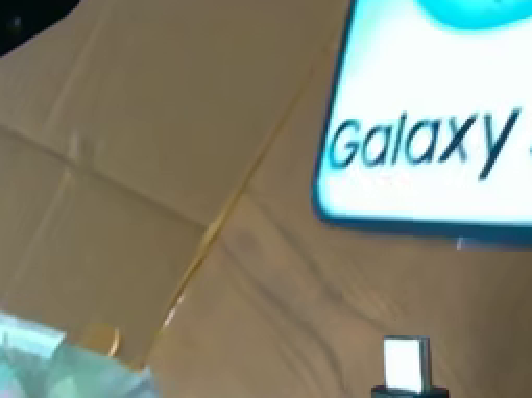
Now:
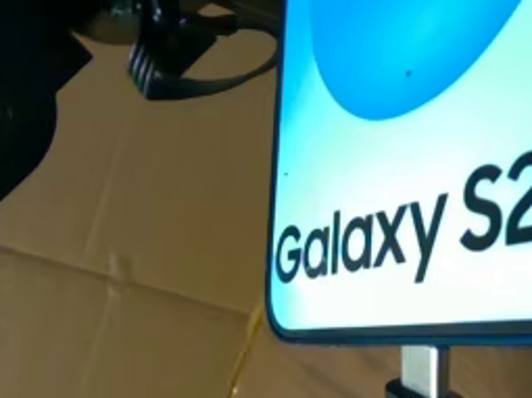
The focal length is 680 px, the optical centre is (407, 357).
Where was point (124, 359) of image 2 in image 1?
[70, 247]
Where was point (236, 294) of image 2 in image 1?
[199, 203]
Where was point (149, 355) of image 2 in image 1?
[97, 247]
